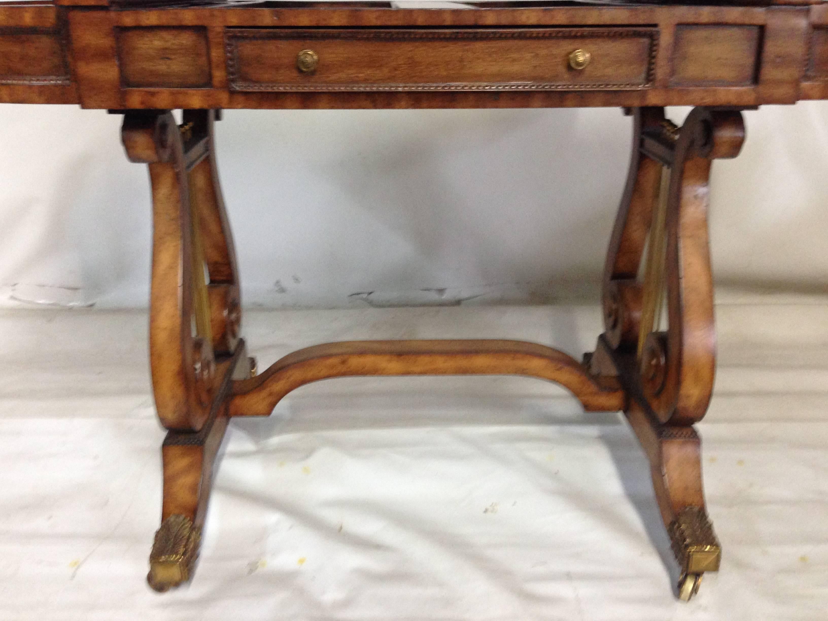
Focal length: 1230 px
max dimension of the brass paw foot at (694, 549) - 0.13 meters
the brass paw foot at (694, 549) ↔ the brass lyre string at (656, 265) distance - 0.47 meters
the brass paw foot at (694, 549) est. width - 0.07 meters
